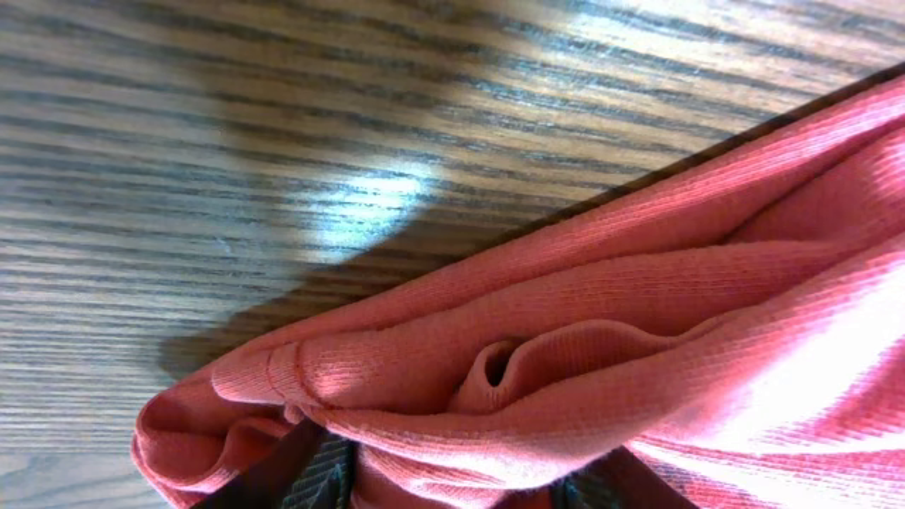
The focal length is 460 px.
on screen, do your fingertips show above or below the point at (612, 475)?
Above
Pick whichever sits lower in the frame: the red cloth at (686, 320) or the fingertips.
The fingertips
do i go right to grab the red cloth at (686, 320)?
Yes
